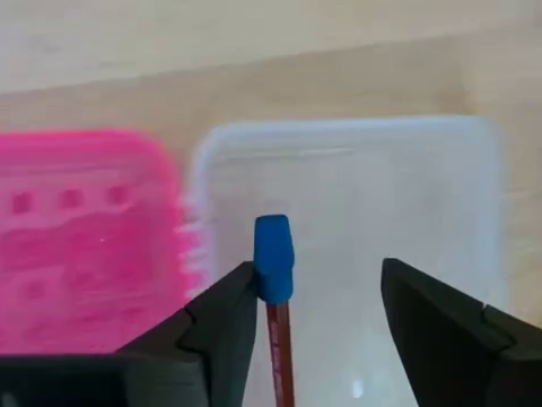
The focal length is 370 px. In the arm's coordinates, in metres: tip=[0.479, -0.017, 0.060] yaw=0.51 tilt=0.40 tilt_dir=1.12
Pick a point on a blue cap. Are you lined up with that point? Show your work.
Blue cap: at (274, 260)
Spot straight below the gripper: (267, 235)
Offset right in the image ≈ -0.016 m
Offset up in the image ≈ 0.007 m (as if seen from straight overhead; perspective puts the point's pixel below the landing spot)
Image right, in the arm's axes = (cos(yaw), sin(yaw)) = (cos(0.51), sin(0.51)) = (0.873, 0.488)
Image up, in the arm's axes = (-sin(yaw), cos(yaw)) = (-0.488, 0.873)
Move = offset right * image right + offset up * image up = -0.016 * (0.873, 0.488) + 0.007 * (-0.488, 0.873) = (-0.017, -0.002) m
Target = tip + move = (0.479, -0.017) + (-0.017, -0.002) = (0.462, -0.019) m
Length of the move = sqrt((-0.017)^2 + (-0.002)^2) = 0.017 m
Lined up (within 0.02 m)? 0.017 < 0.02, so yes
